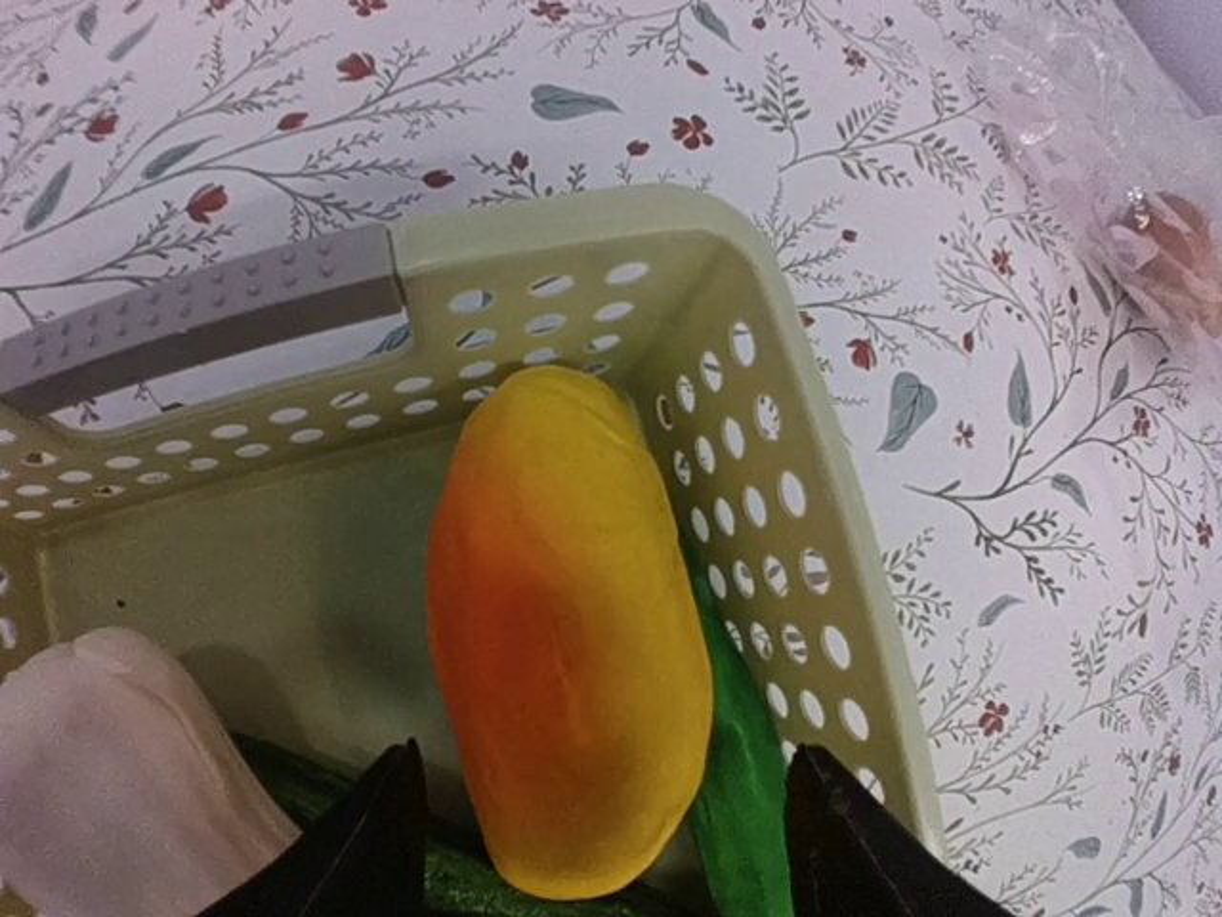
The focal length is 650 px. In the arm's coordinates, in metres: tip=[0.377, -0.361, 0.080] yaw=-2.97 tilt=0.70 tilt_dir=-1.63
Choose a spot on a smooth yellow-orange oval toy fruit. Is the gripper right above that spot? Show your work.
Smooth yellow-orange oval toy fruit: at (569, 660)
Going straight down, the gripper lands at: (590, 757)
Gap right in the picture ≈ -0.004 m
Gap up in the picture ≈ 0.018 m
Picture right, in the arm's axes = (cos(yaw), sin(yaw)) = (cos(-2.97), sin(-2.97)) = (-0.985, -0.171)
Picture up, in the arm's axes = (-sin(yaw), cos(yaw)) = (0.171, -0.985)
Move = gap right · picture right + gap up · picture up = -0.004 · (-0.985, -0.171) + 0.018 · (0.171, -0.985) = (0.007, -0.017) m
Target = tip + move = (0.377, -0.361) + (0.007, -0.017) = (0.384, -0.378) m
Distance to move = √(0.007² + (-0.017)²) = 0.018 m
Lined up (within 0.02 m)? 0.018 < 0.02, so yes
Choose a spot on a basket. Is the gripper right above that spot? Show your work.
Basket: at (249, 530)
Going straight down, the gripper lands at: (590, 757)
Gap right in the picture ≈ -0.085 m
Gap up in the picture ≈ 0.044 m
Picture right, in the arm's axes = (cos(yaw), sin(yaw)) = (cos(-2.97), sin(-2.97)) = (-0.985, -0.171)
Picture up, in the arm's axes = (-sin(yaw), cos(yaw)) = (0.171, -0.985)
Move = gap right · picture right + gap up · picture up = -0.085 · (-0.985, -0.171) + 0.044 · (0.171, -0.985) = (0.091, -0.029) m
Target = tip + move = (0.377, -0.361) + (0.091, -0.029) = (0.468, -0.390) m
Distance to move = √(0.091² + (-0.029)²) = 0.096 m
Lined up (within 0.02 m)? 0.096 ≥ 0.02, so no
